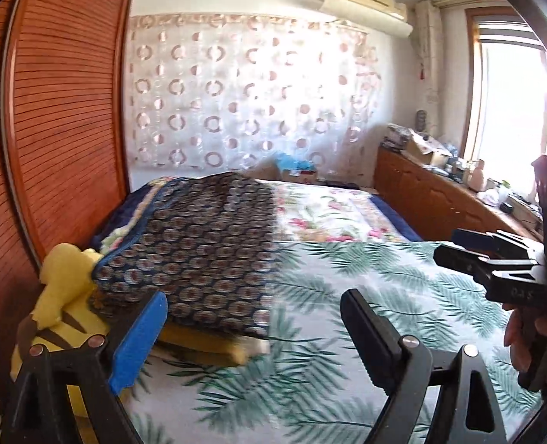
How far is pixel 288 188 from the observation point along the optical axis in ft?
4.420

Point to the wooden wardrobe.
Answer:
(46, 124)

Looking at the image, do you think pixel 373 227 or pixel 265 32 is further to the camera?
pixel 265 32

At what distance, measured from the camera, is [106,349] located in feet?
0.190

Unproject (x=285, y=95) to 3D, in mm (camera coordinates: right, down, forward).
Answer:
(110, -1027, 1751)

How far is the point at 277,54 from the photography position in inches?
61.95

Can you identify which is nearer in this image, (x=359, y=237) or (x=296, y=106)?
(x=359, y=237)

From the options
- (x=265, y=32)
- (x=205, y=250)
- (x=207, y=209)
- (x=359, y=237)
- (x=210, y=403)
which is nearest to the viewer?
(x=210, y=403)

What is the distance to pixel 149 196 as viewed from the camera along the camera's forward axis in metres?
1.000

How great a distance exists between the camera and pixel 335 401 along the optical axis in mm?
168

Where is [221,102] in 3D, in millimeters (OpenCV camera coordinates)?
(-391, -952, 1703)

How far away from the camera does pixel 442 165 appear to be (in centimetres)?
149.9

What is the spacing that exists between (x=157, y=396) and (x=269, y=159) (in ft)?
6.417

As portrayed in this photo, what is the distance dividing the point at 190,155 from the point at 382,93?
1802 mm

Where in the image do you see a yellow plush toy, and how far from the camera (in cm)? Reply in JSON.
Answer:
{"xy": [61, 302], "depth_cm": 26.0}

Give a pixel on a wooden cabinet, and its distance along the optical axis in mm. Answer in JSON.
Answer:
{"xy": [433, 198], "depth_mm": 1433}

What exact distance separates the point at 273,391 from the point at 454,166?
2.016 m

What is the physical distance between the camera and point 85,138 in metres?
0.636

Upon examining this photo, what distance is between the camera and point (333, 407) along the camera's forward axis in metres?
0.163

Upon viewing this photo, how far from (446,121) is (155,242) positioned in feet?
7.608
